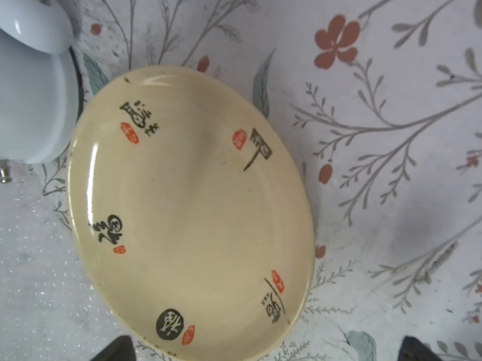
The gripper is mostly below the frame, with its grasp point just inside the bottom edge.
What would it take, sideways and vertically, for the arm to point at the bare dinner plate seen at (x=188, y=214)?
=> Left: 47 millimetres and up: 9 millimetres.
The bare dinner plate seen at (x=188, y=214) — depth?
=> 159 millimetres.
